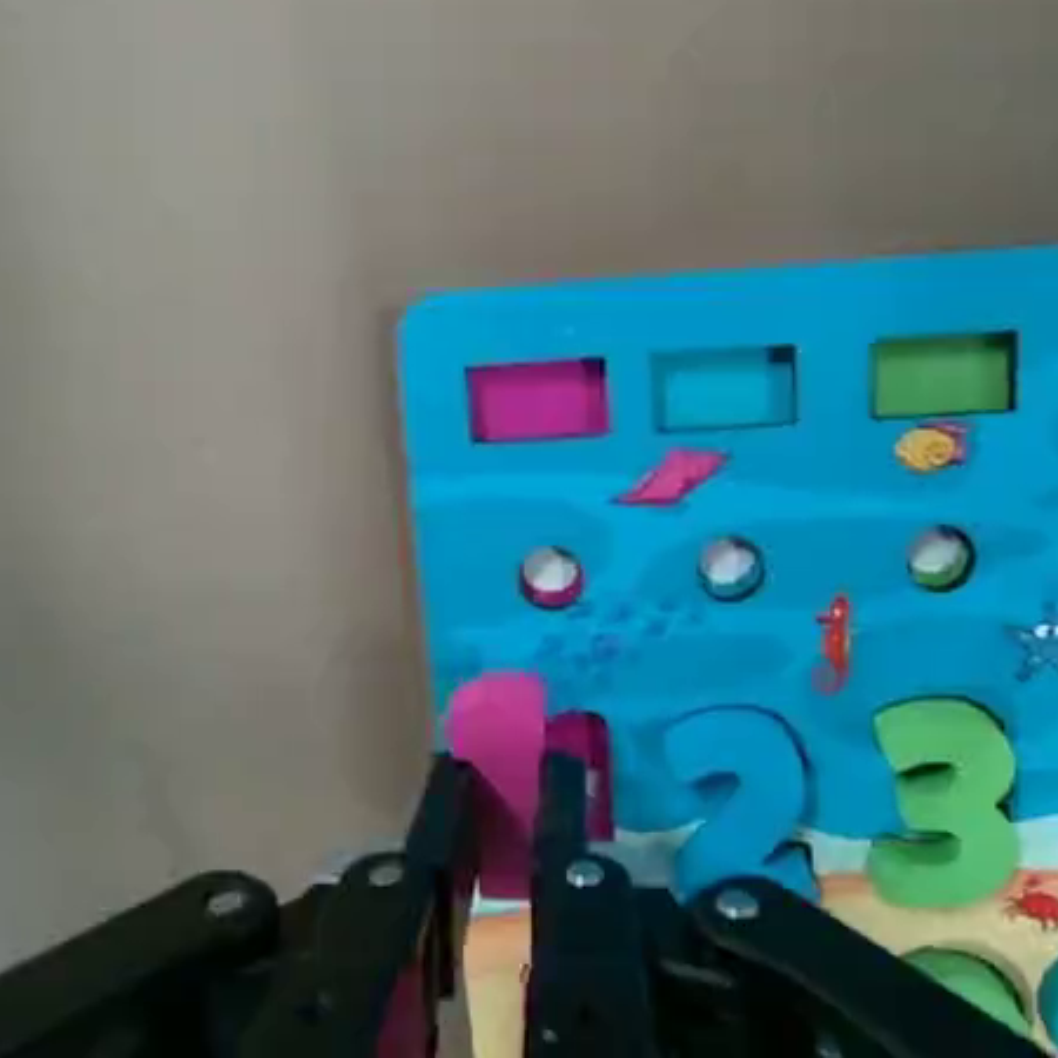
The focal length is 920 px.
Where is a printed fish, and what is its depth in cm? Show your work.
Pixel: (929, 447)
Endpoints: (896, 446), (967, 446)
Size in pixels = 967 - 896 = 71 px
Real size ≈ 1.3 cm
Distance = focal length × real size / size in pixels = 920 × 1.3 / 71 = 16.8 cm
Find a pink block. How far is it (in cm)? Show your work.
Pixel: (497, 711)
Endpoints: (494, 671), (494, 896)
Size in pixels = 896 - 671 = 225 px
Real size ≈ 3.7 cm
Distance = focal length × real size / size in pixels = 920 × 3.7 / 225 = 15.1 cm
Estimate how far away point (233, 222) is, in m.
0.17
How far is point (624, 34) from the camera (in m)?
0.16
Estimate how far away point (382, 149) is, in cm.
16.6
